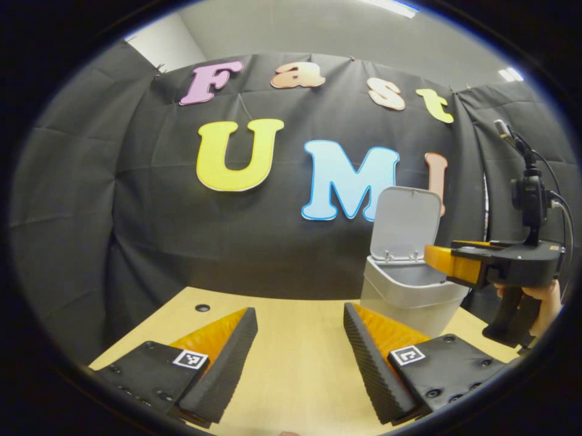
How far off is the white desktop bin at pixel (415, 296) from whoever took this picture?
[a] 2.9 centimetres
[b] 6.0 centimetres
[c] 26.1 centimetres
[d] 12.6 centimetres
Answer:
c
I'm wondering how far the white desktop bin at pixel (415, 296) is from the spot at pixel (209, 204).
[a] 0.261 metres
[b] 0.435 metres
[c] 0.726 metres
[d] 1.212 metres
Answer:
c
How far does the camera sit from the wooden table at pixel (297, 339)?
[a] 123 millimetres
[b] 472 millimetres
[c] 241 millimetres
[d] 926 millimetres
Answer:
b
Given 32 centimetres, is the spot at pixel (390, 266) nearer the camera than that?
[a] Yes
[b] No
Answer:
b
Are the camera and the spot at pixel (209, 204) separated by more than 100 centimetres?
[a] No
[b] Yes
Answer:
a
